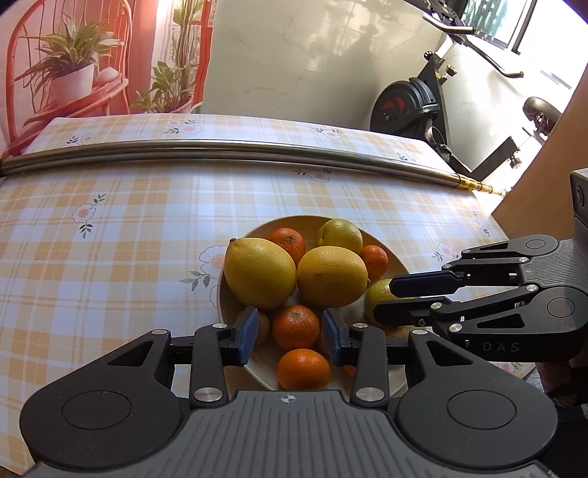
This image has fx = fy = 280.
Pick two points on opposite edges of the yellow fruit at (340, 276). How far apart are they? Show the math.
Real size ≈ 6.0 cm
Endpoints: (297, 276), (367, 276)
Size in the image = 367 − 297 = 70 px
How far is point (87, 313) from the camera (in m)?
0.187
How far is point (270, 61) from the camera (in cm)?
115.9
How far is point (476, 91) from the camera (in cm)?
97.4
